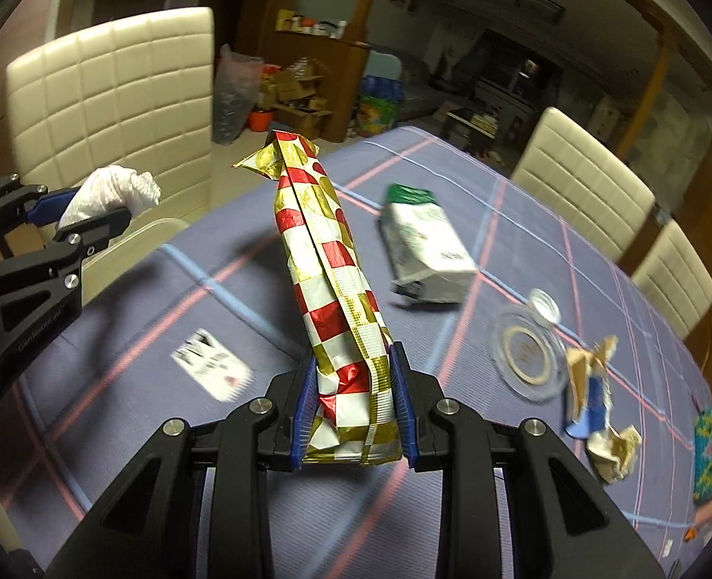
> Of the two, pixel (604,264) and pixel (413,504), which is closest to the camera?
pixel (413,504)
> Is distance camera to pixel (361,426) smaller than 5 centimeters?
no
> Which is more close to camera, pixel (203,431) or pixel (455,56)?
pixel (203,431)
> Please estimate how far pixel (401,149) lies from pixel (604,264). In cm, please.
~45.8 centimeters
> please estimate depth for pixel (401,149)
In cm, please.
~41.9 centimeters
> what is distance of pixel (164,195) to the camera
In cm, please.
~46.5 centimeters
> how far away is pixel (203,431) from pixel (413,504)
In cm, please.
~12.1 centimeters
